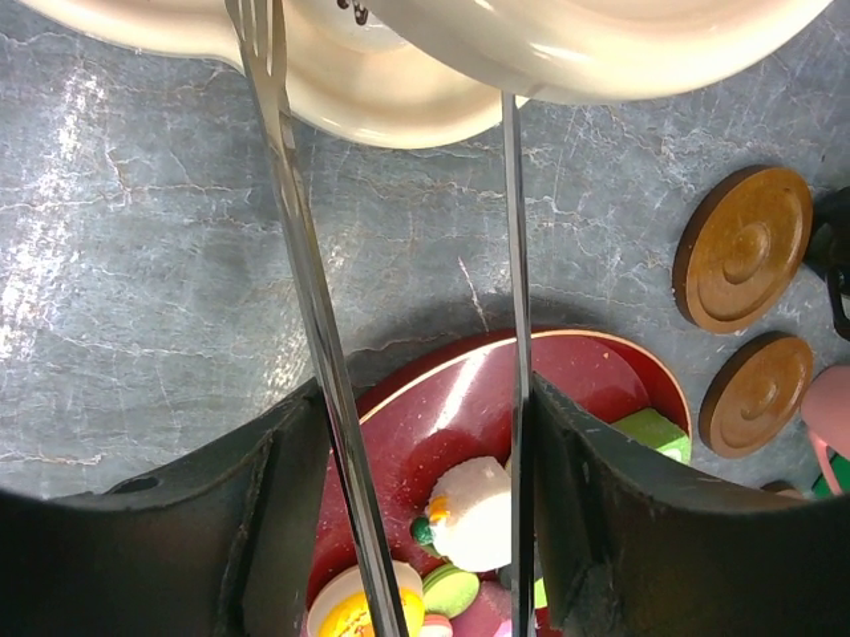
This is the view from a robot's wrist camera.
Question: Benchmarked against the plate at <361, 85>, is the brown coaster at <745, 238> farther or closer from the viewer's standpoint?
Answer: farther

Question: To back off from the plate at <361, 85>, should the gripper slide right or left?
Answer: right

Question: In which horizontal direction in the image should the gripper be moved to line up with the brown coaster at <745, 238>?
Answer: right

